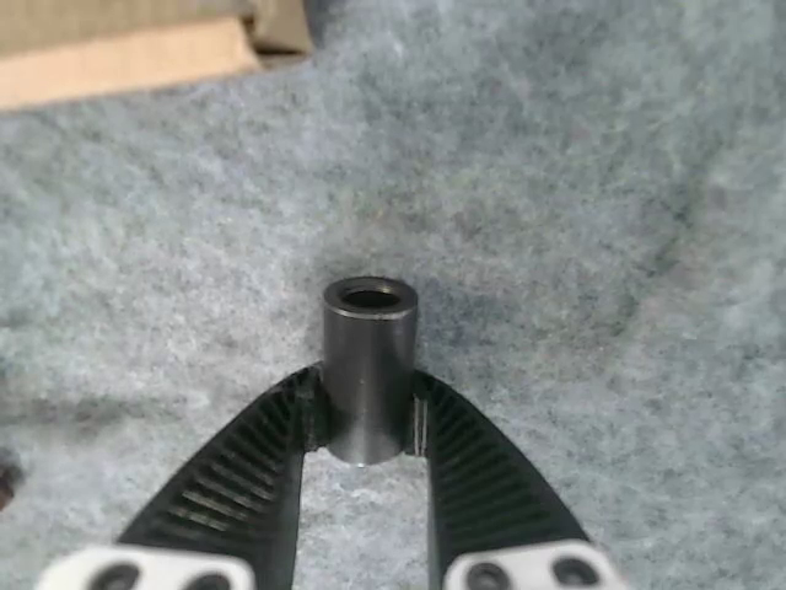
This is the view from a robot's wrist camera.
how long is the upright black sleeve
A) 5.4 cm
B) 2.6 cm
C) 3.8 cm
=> C) 3.8 cm
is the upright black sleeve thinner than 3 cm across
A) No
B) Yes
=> B) Yes
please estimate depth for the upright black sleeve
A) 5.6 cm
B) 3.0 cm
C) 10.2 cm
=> C) 10.2 cm
